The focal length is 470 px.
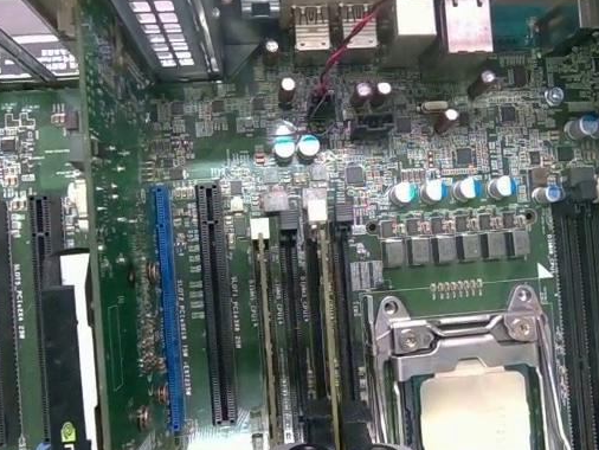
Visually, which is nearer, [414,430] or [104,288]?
[104,288]

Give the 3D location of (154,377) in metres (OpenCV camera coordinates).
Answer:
(-0.047, 0.049, 0.150)

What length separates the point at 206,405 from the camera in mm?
179

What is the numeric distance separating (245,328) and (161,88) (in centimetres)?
10.0

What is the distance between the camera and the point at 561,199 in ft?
0.62

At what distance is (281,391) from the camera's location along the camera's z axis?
0.589ft

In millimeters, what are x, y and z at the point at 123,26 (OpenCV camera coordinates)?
(-52, -59, 141)

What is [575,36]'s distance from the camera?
18.1 cm

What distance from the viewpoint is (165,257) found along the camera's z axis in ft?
0.57

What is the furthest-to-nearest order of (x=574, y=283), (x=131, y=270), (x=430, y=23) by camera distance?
(x=574, y=283), (x=430, y=23), (x=131, y=270)

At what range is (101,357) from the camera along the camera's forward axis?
11.0cm

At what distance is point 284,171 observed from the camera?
187mm

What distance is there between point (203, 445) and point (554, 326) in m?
0.15

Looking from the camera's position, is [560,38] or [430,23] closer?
[430,23]

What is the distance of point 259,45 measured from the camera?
0.617ft

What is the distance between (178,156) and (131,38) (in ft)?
0.16

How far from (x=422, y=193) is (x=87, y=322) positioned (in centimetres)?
13.1

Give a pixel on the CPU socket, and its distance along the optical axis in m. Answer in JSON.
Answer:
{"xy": [478, 412], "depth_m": 0.179}
